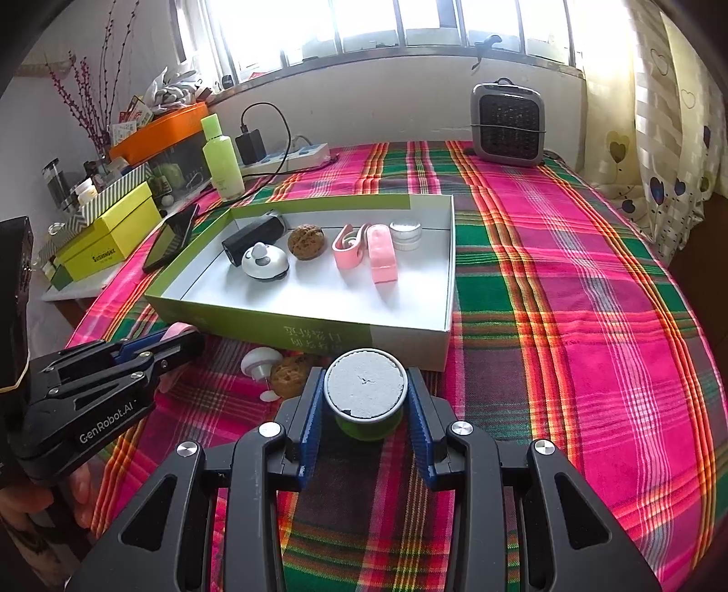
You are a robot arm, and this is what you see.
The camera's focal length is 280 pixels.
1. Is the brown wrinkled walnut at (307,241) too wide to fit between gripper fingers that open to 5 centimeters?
no
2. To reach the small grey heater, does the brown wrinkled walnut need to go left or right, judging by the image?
right
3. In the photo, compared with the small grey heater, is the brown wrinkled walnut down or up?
down
